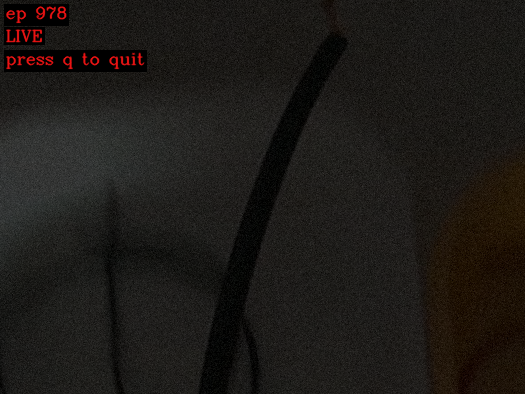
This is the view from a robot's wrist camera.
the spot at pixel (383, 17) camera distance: 12.9 inches.
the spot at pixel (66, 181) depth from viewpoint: 10.5 inches.
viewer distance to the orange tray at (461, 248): 8.6 inches.
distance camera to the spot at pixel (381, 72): 12.3 inches.
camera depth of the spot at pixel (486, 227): 9.4 inches.
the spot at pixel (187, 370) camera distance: 10.2 inches.
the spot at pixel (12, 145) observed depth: 9.6 inches.
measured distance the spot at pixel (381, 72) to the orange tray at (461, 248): 4.6 inches.
